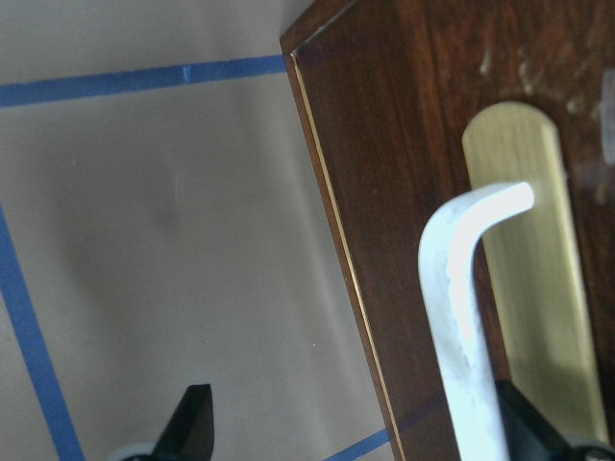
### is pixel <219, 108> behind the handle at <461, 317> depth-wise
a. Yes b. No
a

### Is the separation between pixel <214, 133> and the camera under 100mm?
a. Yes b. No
b

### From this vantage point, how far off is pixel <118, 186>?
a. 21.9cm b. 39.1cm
a

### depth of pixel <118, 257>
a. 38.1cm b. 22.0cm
b

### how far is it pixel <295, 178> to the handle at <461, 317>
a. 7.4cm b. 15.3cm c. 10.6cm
b

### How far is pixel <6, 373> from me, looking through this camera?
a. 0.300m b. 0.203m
b

